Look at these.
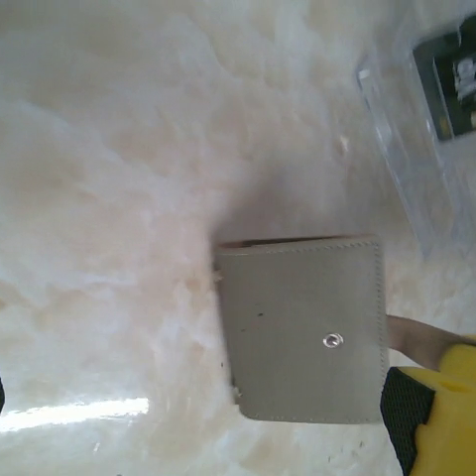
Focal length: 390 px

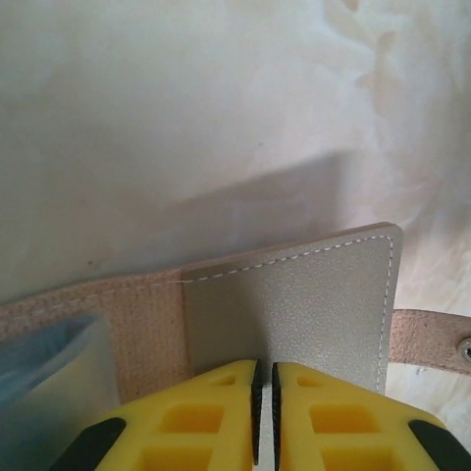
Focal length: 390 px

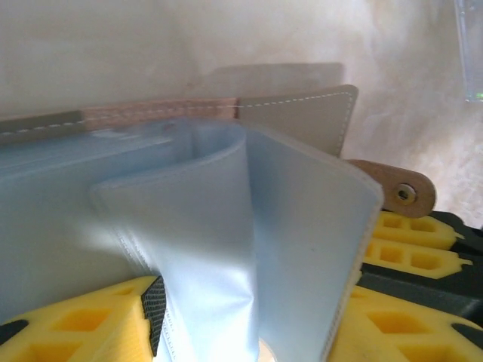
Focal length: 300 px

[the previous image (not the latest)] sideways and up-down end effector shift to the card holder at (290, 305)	Right by 0.6 centimeters and up by 1.4 centimeters.
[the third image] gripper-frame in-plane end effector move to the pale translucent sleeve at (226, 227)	Left by 0.4 centimeters and up by 1.9 centimeters.
